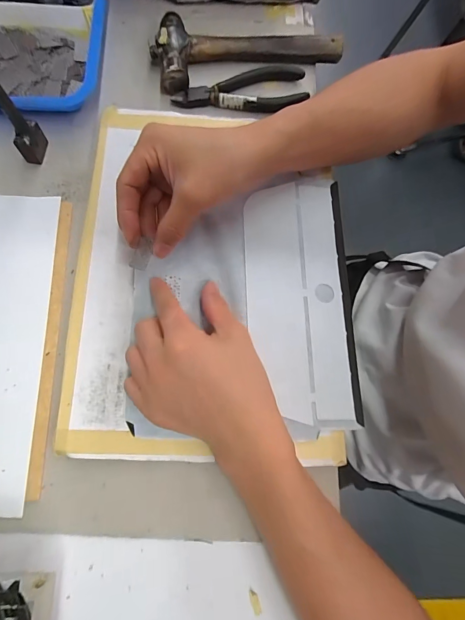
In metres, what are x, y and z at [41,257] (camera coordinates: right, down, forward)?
(-0.187, -0.052, 0.305)

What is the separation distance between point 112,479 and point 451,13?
145.7cm

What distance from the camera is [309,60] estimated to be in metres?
0.380

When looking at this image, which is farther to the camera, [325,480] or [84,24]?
[84,24]

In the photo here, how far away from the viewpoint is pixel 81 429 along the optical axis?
270 mm

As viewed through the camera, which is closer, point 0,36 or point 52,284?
point 52,284

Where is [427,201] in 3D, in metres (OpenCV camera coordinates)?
(0.717, -0.412, 1.307)

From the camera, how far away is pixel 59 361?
286 millimetres

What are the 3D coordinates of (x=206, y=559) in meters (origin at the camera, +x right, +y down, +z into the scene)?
(-0.023, 0.199, 0.271)

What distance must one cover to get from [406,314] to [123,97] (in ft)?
1.358

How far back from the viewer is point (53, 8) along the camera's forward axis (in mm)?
333

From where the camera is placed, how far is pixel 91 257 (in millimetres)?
303

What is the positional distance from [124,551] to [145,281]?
0.224m

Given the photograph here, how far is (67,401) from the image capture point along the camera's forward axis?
0.274 metres

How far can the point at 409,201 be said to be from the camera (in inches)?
52.32

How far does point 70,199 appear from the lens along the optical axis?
32.2 cm

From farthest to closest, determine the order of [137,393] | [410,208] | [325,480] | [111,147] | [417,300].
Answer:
[410,208] → [417,300] → [111,147] → [325,480] → [137,393]

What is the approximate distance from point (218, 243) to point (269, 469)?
0.195 metres

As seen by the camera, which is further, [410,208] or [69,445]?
[410,208]

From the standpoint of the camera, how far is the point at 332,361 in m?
0.307

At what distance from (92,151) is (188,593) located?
1.350ft

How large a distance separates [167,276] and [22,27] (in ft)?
1.104

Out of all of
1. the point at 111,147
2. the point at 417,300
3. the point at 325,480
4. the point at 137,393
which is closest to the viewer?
the point at 137,393
